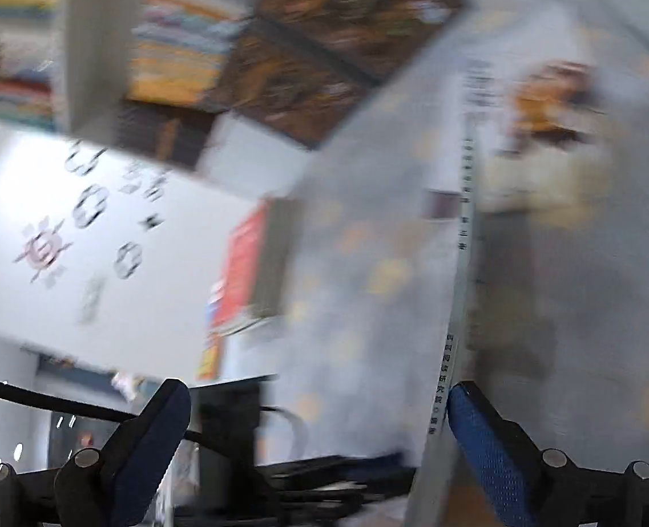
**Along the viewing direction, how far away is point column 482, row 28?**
Looks like 30.7 centimeters.

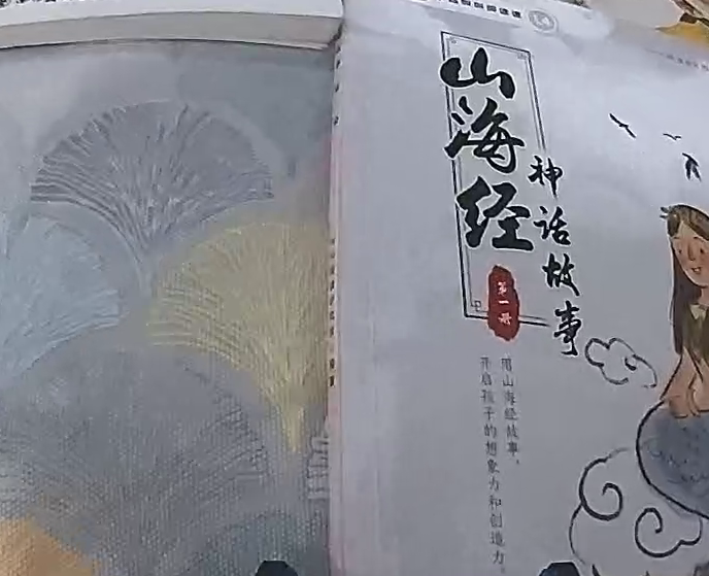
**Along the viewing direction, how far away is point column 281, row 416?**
Looks like 12.4 centimeters.

